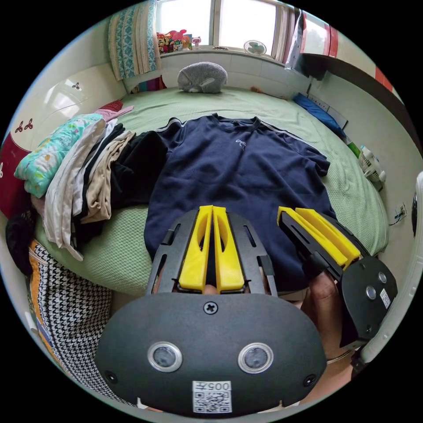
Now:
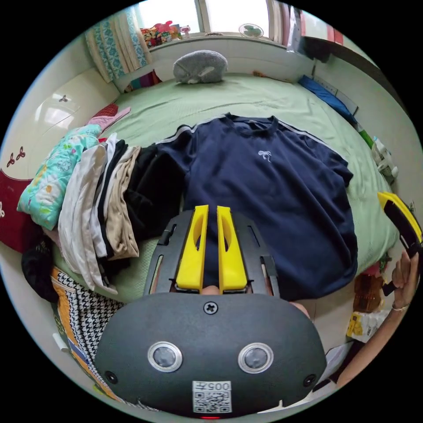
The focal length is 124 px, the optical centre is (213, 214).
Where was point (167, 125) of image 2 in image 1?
[162, 121]
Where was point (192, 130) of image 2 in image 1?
[182, 125]
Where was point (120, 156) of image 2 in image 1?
[116, 135]
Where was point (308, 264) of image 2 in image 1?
[286, 244]
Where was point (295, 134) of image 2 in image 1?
[275, 133]
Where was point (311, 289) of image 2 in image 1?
[292, 275]
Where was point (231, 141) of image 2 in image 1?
[214, 134]
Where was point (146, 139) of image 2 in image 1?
[142, 130]
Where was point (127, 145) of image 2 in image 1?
[124, 129]
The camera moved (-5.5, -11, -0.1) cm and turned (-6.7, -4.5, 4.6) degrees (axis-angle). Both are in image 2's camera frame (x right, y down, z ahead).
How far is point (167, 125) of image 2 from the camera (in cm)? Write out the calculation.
Match in image 1: (162, 121)
Lens distortion: too large to triangulate
Depth by eye ≈ 49.4 cm
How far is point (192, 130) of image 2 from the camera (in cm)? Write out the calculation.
Match in image 1: (182, 125)
Lens distortion: too large to triangulate
Depth by eye ≈ 43.4 cm
